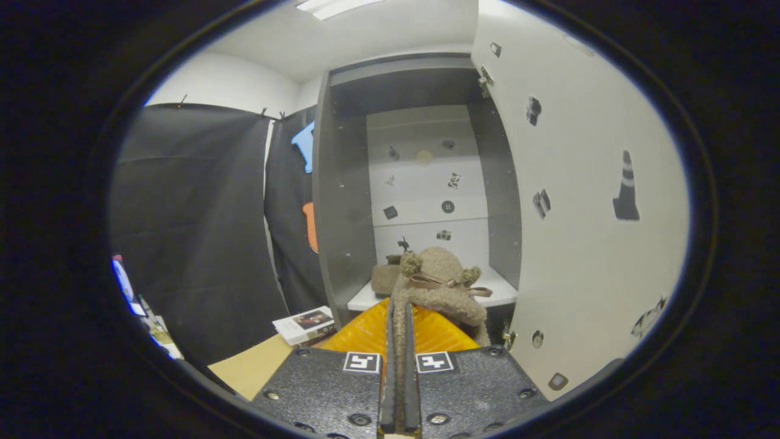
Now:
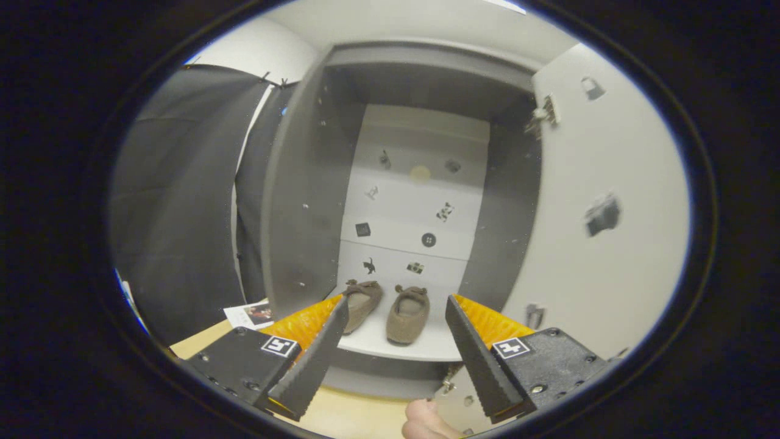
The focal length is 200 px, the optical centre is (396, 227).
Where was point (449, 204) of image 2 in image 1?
[455, 174]
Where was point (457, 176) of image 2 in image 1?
[455, 150]
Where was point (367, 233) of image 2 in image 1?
[394, 214]
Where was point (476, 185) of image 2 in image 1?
[472, 153]
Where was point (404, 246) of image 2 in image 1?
[429, 218]
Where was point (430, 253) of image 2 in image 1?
[453, 218]
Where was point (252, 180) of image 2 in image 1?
[280, 206]
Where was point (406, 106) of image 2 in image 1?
[395, 109]
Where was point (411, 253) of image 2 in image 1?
[437, 222]
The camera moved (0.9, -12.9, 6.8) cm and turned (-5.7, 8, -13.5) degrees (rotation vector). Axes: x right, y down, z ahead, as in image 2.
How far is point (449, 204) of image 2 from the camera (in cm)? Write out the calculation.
Same point in image 1: (455, 174)
Lens distortion: too large to triangulate
Depth by eye ≈ 48.7 cm
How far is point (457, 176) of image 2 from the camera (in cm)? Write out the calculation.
Same point in image 1: (455, 150)
Lens distortion: too large to triangulate
Depth by eye ≈ 47.8 cm
